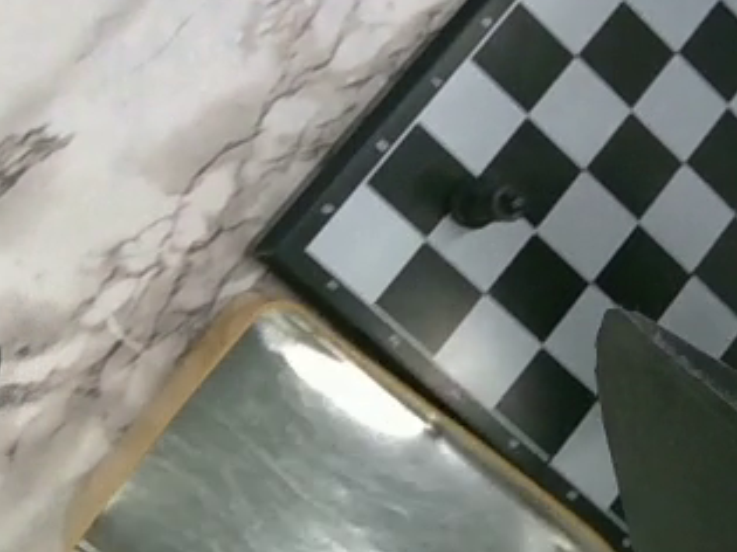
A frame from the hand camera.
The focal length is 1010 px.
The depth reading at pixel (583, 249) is 15.8 inches.
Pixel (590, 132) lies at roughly 15.7 inches from the camera.
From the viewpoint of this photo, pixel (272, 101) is 15.0 inches away.
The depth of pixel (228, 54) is 14.8 inches.
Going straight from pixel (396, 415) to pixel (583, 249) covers 3.9 inches.
